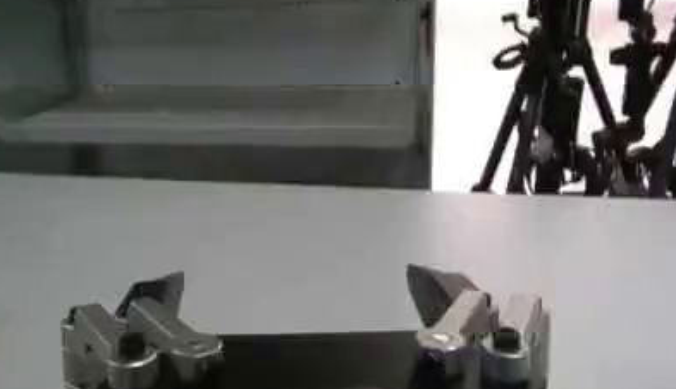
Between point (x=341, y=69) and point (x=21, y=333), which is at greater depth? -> point (x=341, y=69)
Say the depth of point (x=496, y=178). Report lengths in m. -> approximately 1.41m
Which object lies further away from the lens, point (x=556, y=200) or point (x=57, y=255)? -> point (x=556, y=200)
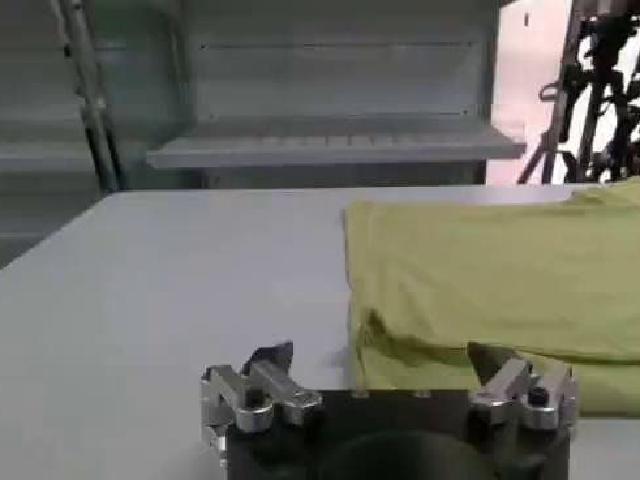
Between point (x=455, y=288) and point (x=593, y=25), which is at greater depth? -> point (x=593, y=25)
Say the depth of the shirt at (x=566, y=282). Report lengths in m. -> approximately 0.34m
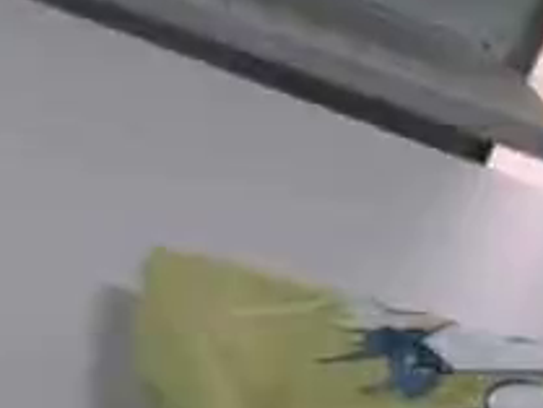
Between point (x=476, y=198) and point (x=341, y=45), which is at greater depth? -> point (x=341, y=45)
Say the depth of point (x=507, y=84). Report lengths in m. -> approximately 1.10m
